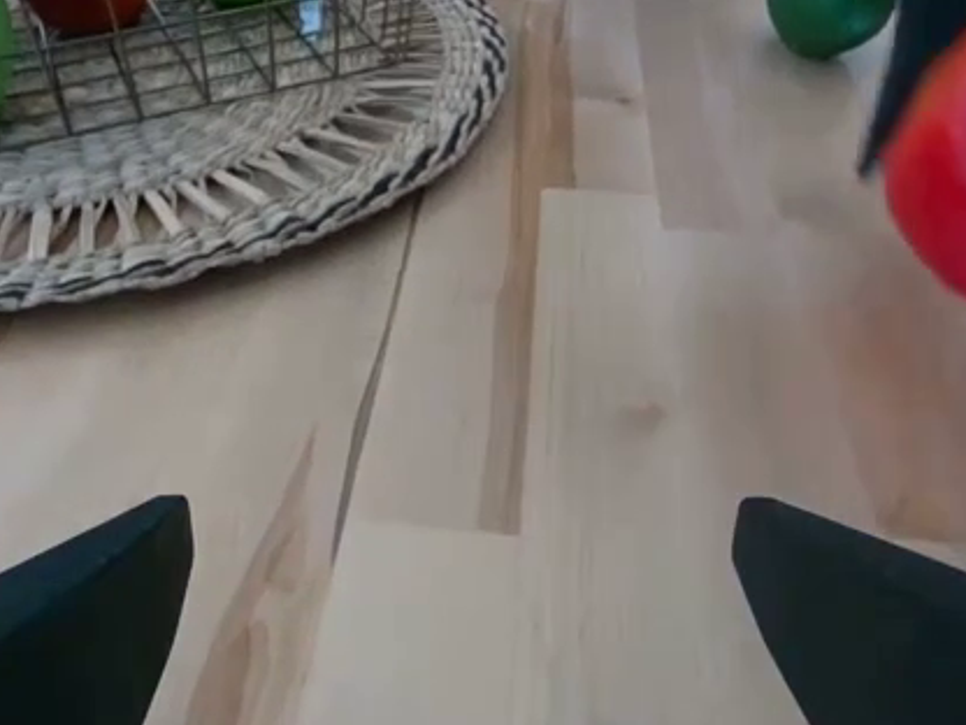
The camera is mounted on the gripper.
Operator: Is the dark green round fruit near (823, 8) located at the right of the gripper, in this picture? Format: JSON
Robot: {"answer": true}
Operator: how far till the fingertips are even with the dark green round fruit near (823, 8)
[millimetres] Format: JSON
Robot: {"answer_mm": 276}
